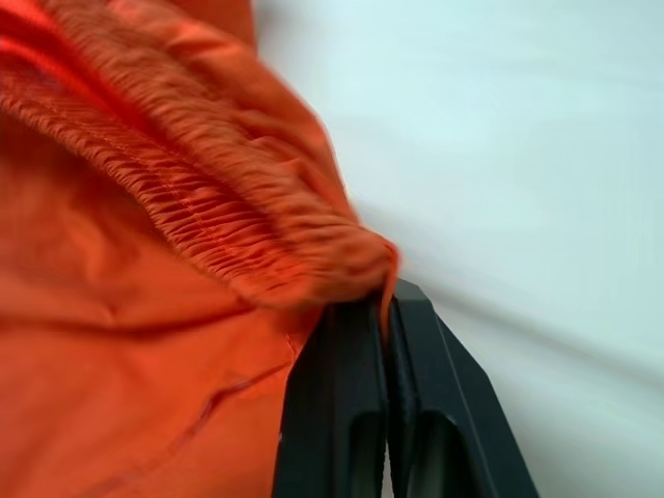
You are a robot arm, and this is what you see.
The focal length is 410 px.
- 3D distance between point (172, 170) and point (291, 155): 26 mm
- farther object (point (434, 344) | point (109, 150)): Point (109, 150)
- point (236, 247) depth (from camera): 81 mm
